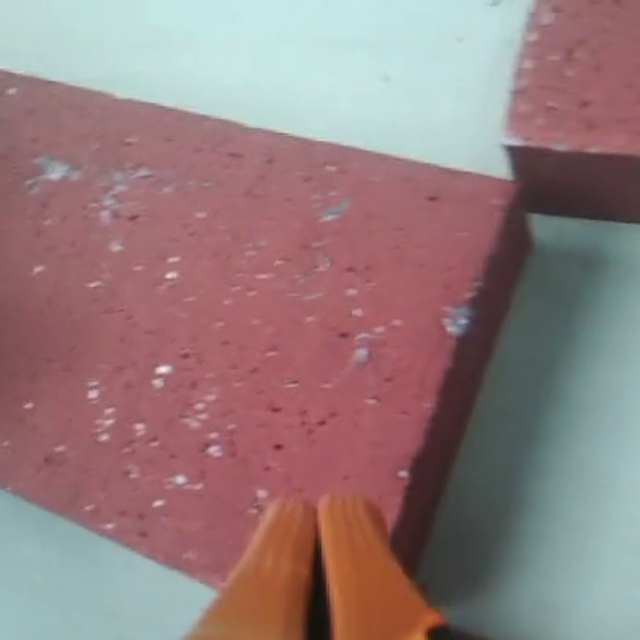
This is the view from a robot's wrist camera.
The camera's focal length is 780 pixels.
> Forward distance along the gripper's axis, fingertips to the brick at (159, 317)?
0.112 meters
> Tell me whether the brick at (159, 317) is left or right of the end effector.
left
